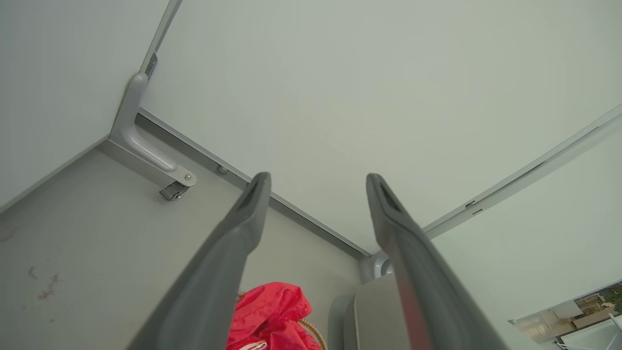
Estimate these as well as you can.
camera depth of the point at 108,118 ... 457mm
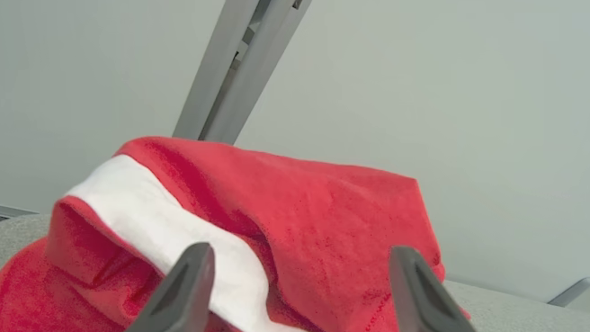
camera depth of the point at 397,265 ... 102mm
